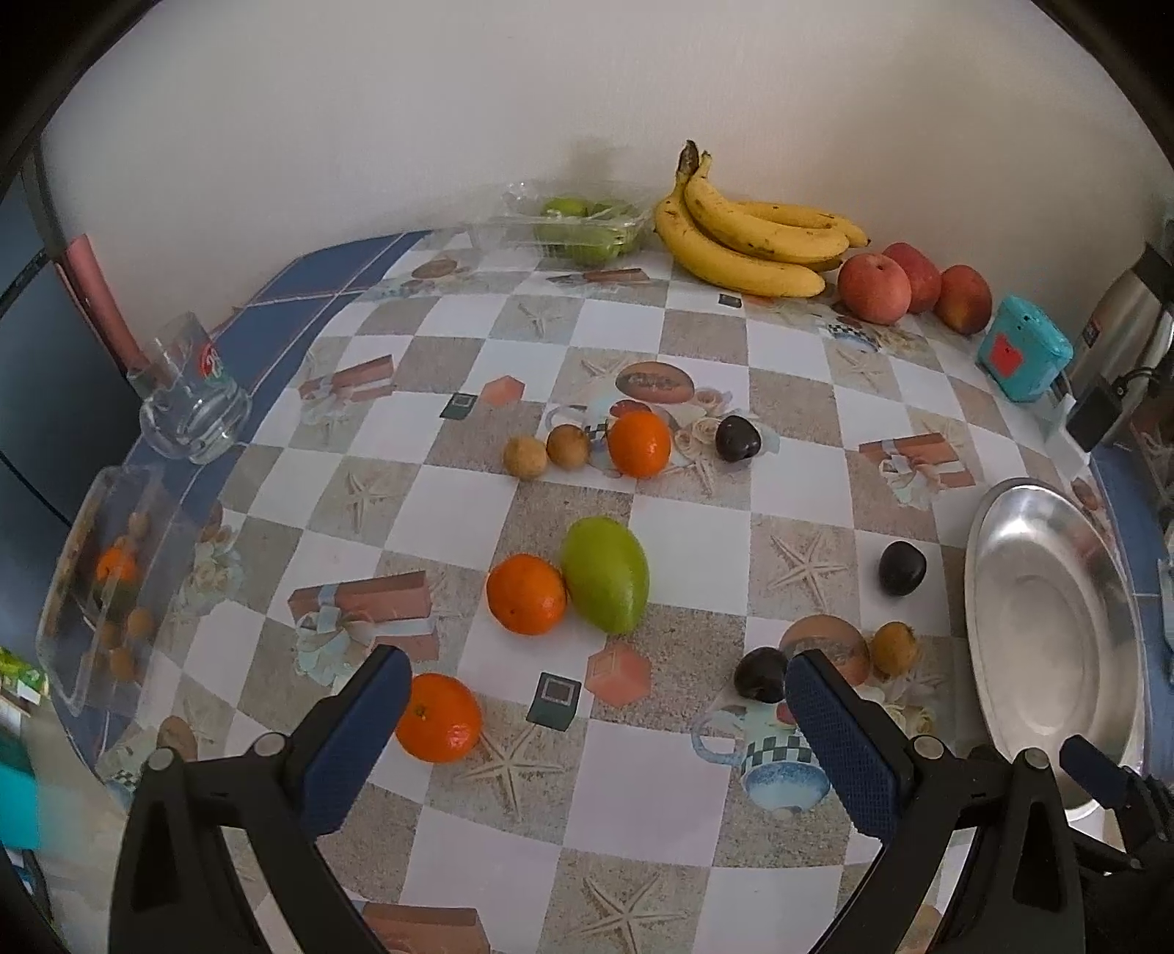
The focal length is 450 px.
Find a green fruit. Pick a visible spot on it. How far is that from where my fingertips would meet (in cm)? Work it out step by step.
Where the fingertips would meet: pixel (594, 633), depth ≈ 13.1 cm
Green fruit: pixel (605, 564), depth ≈ 19.4 cm
Ahead = object depth − fingertip depth = 19.4 − 13.1 = 6.3 cm
Right of the fingertips ≈ 0.5 cm
Down from the fingertips ≈ -1.4 cm
Straight-line distance = √(ahead² + right² + down²) = √(6.3² + 0.5² + (-1.4)²) = 6.5 cm
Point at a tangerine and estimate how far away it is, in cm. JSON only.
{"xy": [438, 726], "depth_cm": 16.1}
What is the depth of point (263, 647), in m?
0.207
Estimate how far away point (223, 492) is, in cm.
27.0
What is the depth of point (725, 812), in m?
0.163
